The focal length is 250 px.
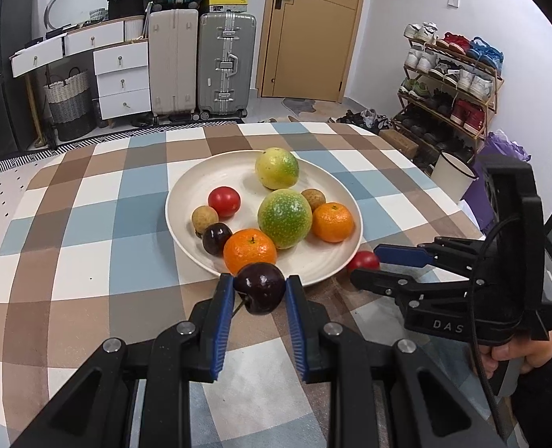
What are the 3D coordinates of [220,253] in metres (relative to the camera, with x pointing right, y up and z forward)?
(-0.048, -0.026, 0.212)

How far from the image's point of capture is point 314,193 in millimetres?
265

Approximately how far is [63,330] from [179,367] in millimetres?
175

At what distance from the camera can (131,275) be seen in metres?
0.191

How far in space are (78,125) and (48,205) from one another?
163.8cm

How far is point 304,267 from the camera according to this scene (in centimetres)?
22.4

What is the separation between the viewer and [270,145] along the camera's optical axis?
39.3 centimetres

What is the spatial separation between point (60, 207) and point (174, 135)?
0.227 m

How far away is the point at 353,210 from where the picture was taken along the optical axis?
26.0cm

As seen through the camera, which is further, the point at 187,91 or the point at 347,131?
the point at 187,91

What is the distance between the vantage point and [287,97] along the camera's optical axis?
7.910 feet

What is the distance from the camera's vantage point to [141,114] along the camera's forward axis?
4.767 ft

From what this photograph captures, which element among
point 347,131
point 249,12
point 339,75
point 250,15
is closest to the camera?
point 347,131

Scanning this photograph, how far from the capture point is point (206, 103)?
154.0 centimetres

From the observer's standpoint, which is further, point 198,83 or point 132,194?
point 198,83

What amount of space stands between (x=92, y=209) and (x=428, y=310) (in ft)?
1.122

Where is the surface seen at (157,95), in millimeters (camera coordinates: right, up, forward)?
(-800, 880, 1374)

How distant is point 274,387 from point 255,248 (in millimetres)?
108

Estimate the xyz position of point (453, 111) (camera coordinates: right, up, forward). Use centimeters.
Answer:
(112.6, 68.8, 111.4)

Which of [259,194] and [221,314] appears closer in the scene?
[221,314]

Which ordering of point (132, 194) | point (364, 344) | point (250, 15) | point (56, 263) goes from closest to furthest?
1. point (364, 344)
2. point (56, 263)
3. point (132, 194)
4. point (250, 15)

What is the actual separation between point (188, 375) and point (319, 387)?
0.127 meters

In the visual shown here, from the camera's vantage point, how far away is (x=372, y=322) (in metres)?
0.195
